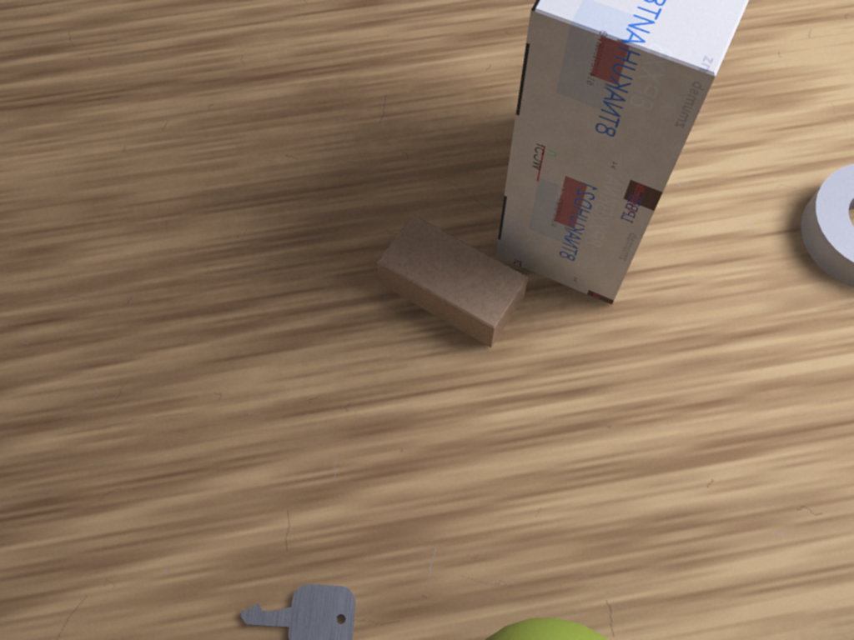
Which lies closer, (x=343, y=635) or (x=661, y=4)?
(x=661, y=4)

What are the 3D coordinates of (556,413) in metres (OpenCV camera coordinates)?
(0.062, 0.045, 0.409)

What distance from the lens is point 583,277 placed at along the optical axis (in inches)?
16.60

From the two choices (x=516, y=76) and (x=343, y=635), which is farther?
(x=516, y=76)

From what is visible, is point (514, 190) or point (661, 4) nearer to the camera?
point (661, 4)

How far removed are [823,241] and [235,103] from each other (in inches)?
12.62

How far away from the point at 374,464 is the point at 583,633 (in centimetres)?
12.5

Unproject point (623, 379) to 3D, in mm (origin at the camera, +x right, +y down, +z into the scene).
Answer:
(95, 29, 416)

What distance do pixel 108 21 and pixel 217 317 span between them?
0.209 meters

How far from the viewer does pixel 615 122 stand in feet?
1.032

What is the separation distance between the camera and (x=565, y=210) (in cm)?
37.9

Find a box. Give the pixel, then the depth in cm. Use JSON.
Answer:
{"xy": [604, 129], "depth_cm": 32.1}

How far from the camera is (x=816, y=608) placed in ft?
1.223

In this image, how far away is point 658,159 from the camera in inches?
12.66

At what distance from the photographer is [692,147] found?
471 millimetres

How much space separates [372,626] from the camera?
37.1 centimetres

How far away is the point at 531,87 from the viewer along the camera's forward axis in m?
0.319

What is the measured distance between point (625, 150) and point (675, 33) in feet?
0.176
